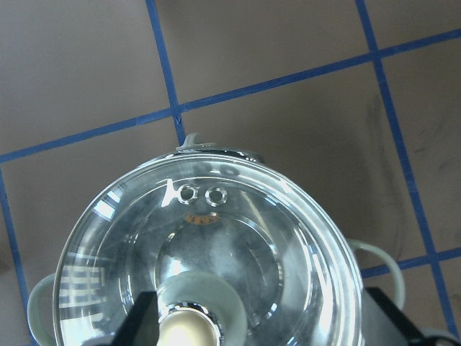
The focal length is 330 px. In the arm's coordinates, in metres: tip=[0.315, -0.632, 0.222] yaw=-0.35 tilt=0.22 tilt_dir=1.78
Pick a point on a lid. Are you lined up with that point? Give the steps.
Lid: at (212, 231)
Spot straight below the gripper: (265, 249)
Error right in the picture ≈ -0.051 m
Error up in the picture ≈ 0.018 m
Picture right, in the arm's axes = (cos(yaw), sin(yaw)) = (cos(-0.35), sin(-0.35)) = (0.939, -0.343)
Picture up, in the arm's axes = (-sin(yaw), cos(yaw)) = (0.343, 0.939)
Move = error right · picture right + error up · picture up = -0.051 · (0.939, -0.343) + 0.018 · (0.343, 0.939) = (-0.042, 0.034) m
Goal = tip + move = (0.315, -0.632) + (-0.042, 0.034) = (0.273, -0.598) m
Distance to move = √((-0.042)² + 0.034²) = 0.054 m
Lined up (within 0.02 m)? 0.054 ≥ 0.02, so no
